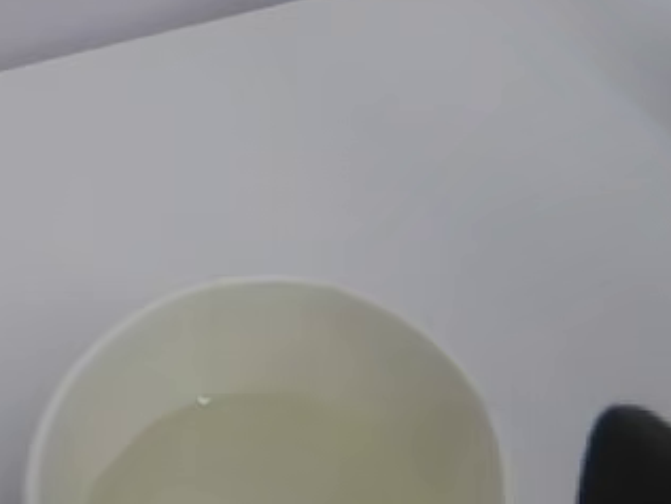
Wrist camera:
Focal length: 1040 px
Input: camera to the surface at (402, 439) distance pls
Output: The camera depth at the surface at (402, 439) is 19.5 cm.
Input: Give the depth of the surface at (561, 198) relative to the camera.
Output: The camera sees the surface at (561, 198) at a depth of 34.0 cm.
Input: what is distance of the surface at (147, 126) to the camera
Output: The distance between the camera and the surface at (147, 126) comes out to 34.9 cm.
